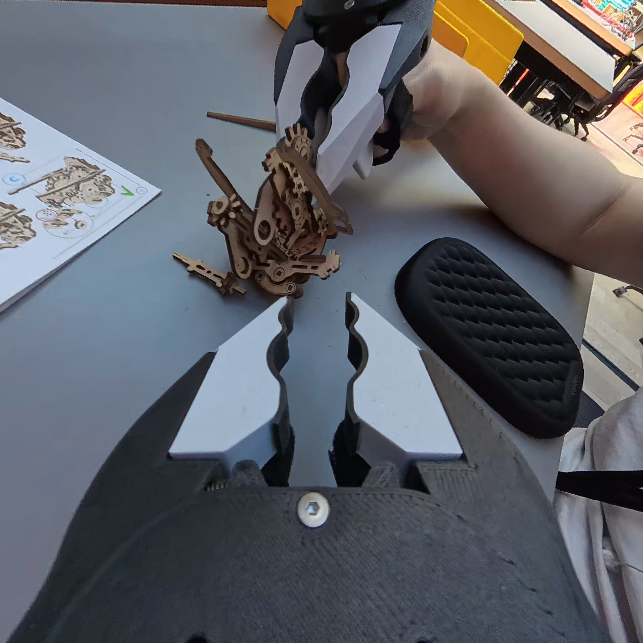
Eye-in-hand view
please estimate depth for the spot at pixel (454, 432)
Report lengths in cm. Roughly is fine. I'd say 7 centimetres.
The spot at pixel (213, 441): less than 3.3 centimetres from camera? No.
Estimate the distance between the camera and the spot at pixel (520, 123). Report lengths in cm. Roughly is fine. 25 centimetres or so.
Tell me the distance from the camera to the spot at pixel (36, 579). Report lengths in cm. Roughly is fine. 10 centimetres from the camera.
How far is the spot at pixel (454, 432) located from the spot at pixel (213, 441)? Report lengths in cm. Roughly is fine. It's about 6 centimetres.
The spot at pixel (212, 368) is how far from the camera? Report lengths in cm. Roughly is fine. About 9 centimetres.
